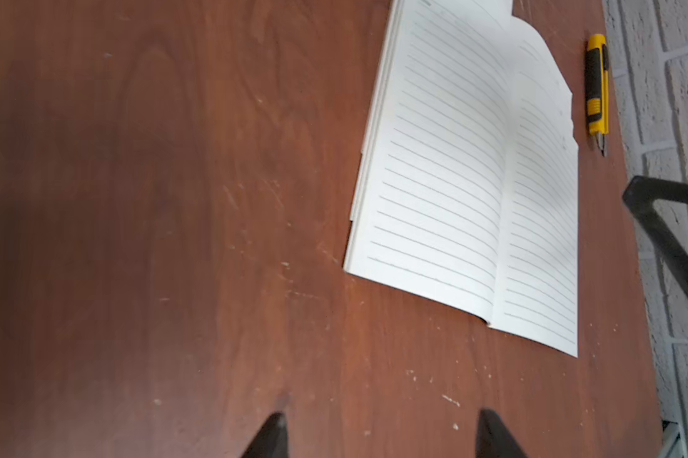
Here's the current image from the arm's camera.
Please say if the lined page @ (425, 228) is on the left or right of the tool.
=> right
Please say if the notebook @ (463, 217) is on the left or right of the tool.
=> right
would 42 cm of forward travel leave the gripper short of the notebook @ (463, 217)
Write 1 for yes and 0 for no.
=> 0
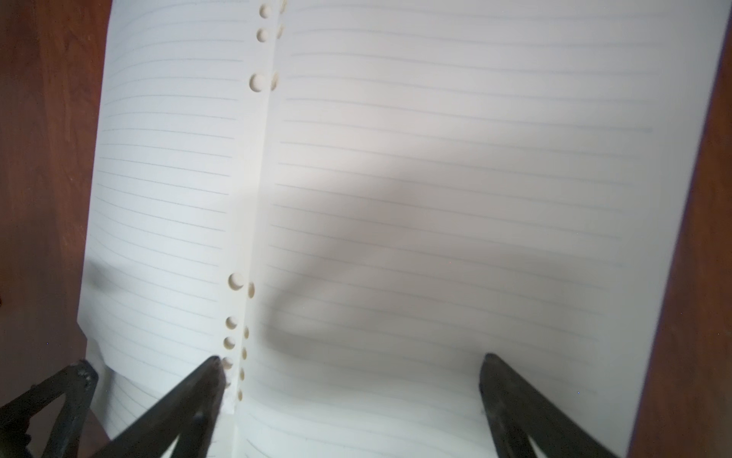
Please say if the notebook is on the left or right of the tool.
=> right
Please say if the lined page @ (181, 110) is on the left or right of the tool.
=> left
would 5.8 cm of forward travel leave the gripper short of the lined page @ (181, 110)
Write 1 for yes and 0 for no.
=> 1
